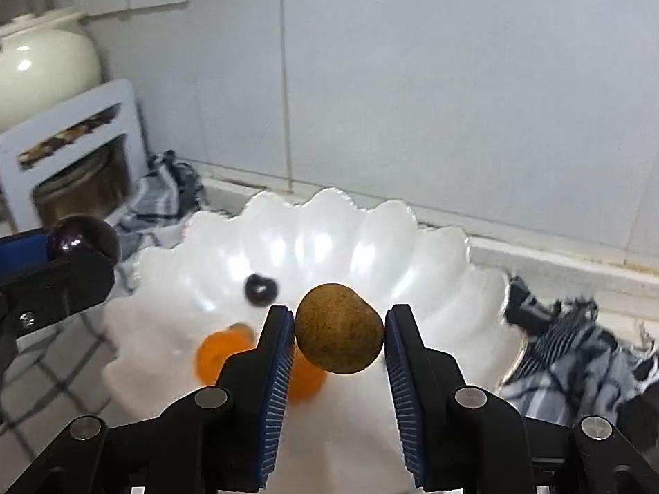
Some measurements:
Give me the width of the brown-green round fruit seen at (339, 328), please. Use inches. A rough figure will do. Approx. 1 inch
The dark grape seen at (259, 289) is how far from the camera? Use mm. Approx. 344 millimeters
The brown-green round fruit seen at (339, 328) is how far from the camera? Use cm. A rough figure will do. Approx. 11 centimeters
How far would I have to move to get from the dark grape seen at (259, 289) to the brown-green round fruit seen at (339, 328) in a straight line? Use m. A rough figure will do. Approx. 0.24 meters
